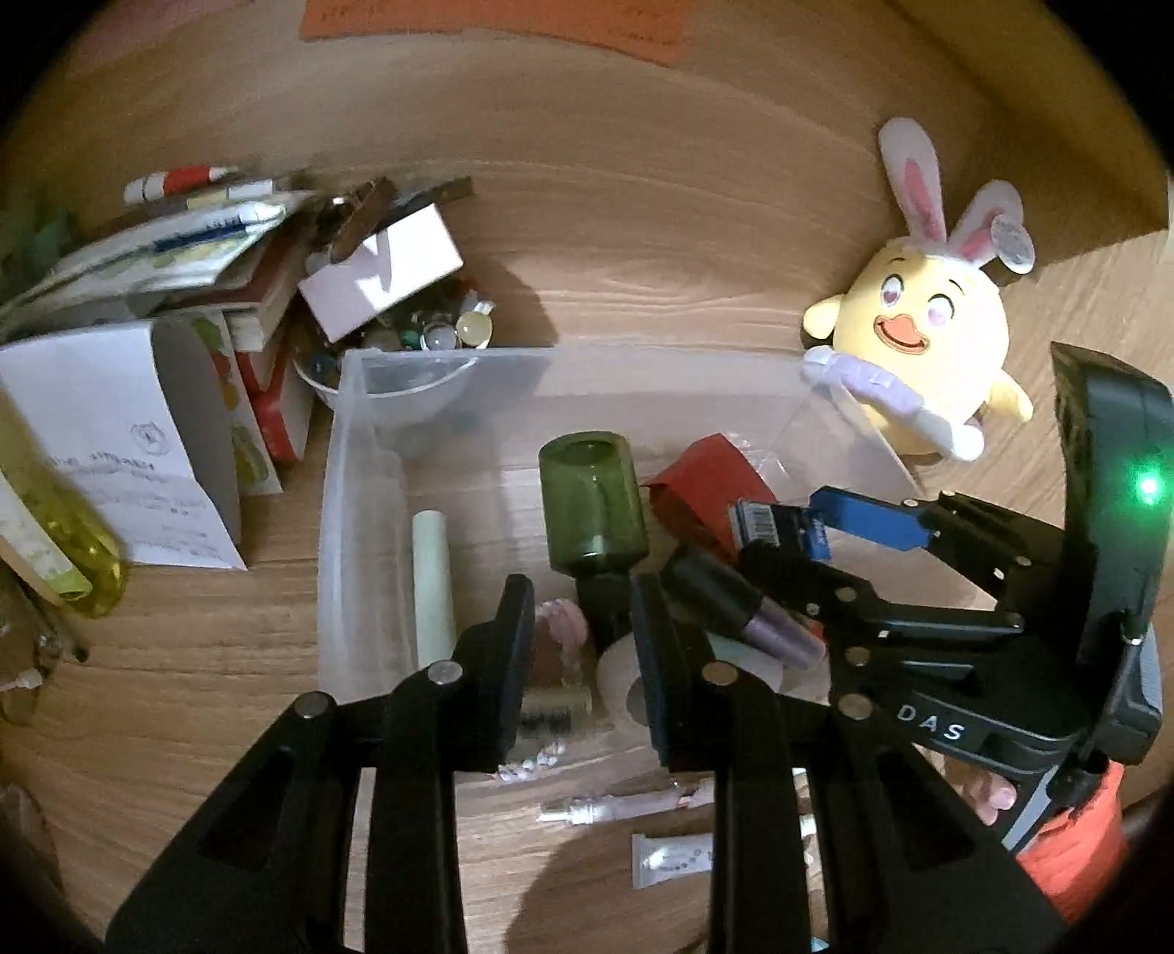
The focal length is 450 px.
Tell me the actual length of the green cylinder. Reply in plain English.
Around 5.8 centimetres long.

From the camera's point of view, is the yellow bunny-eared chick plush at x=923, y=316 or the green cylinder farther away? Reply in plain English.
the yellow bunny-eared chick plush

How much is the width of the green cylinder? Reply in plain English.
Best guess: 3.9 centimetres.

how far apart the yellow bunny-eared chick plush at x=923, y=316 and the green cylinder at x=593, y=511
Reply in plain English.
I'd say 28.1 centimetres.

